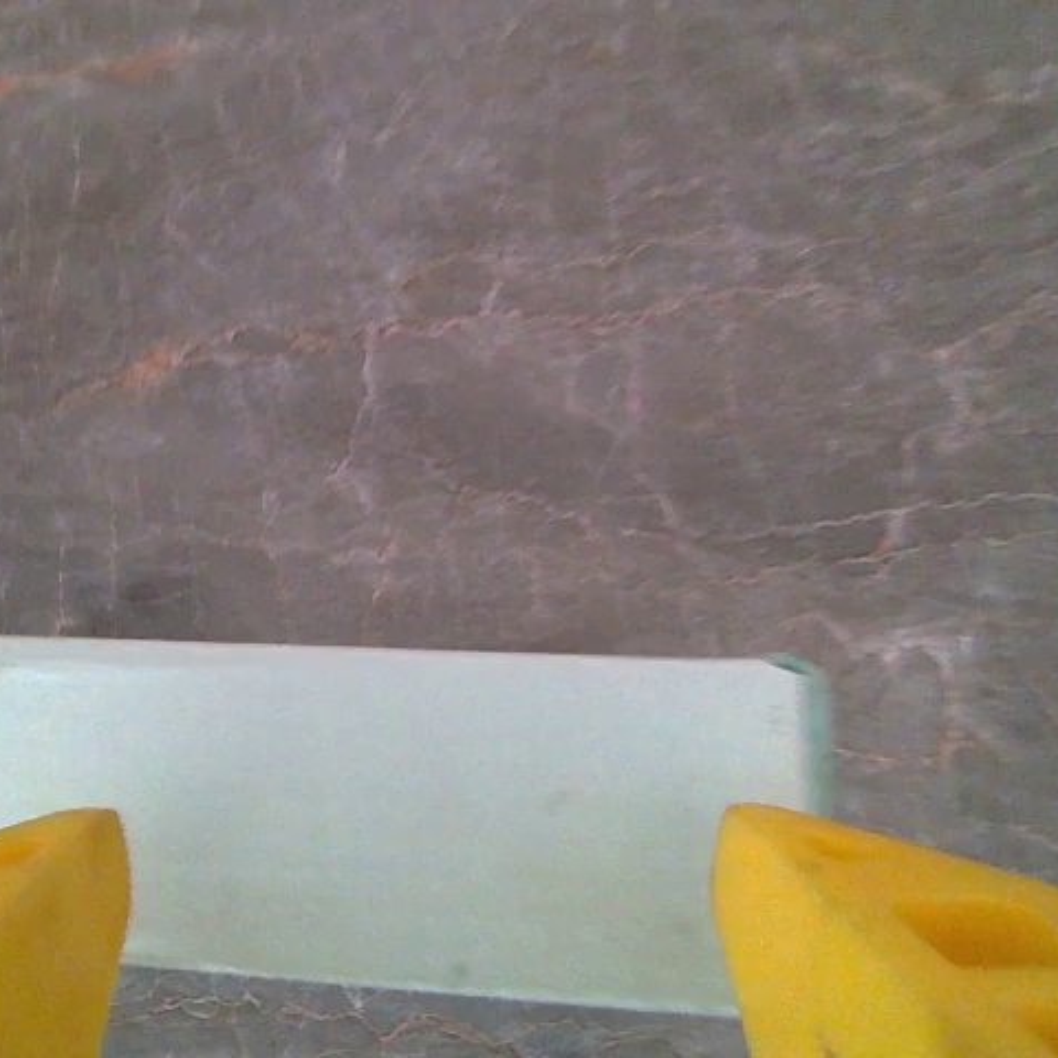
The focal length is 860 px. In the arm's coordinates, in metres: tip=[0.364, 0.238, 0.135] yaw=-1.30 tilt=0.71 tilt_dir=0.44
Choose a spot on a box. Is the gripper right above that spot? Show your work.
Box: at (364, 796)
Where the gripper would land: (430, 836)
Error right in the image ≈ -0.008 m
Error up in the image ≈ 0.004 m
Image right, in the arm's axes = (cos(yaw), sin(yaw)) = (cos(-1.30), sin(-1.30)) = (0.267, -0.964)
Image up, in the arm's axes = (-sin(yaw), cos(yaw)) = (0.964, 0.267)
Move = error right * image right + error up * image up = -0.008 * (0.267, -0.964) + 0.004 * (0.964, 0.267) = (0.002, 0.009) m
New position = tip + move = (0.364, 0.238) + (0.002, 0.009) = (0.366, 0.247) m
Length of the move = sqrt(0.002^2 + 0.009^2) = 0.009 m
Lined up (within 0.02 m)? 0.009 < 0.02, so yes
